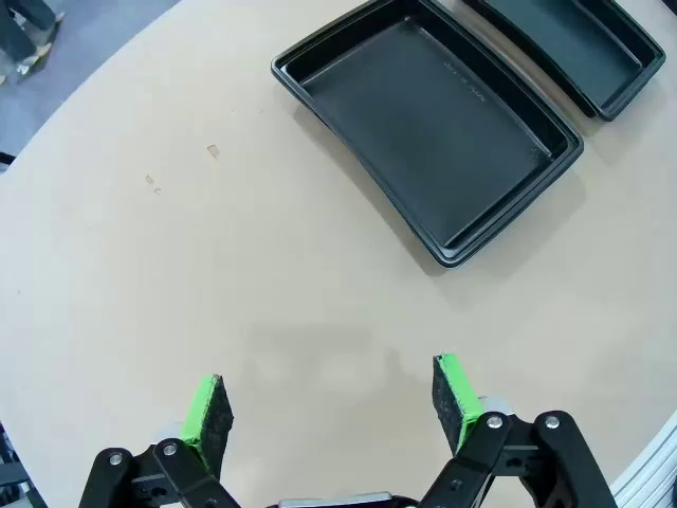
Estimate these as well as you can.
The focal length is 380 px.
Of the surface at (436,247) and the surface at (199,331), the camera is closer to the surface at (436,247).
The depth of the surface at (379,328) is 246 millimetres.
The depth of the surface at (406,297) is 248 millimetres.
